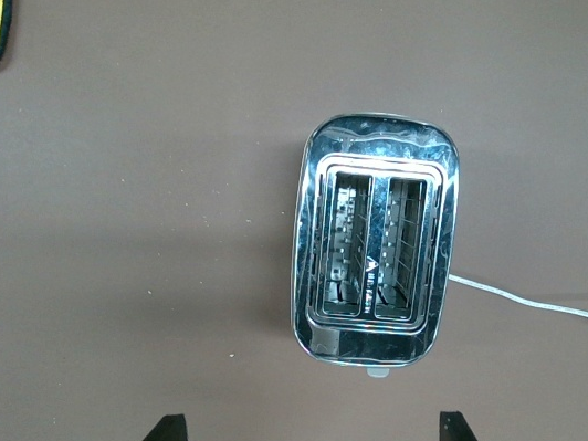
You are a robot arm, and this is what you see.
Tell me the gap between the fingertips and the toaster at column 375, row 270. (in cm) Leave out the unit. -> 26.4
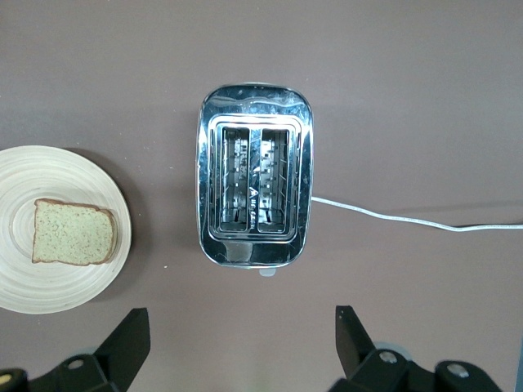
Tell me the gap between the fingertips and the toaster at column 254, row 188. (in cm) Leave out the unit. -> 26.8
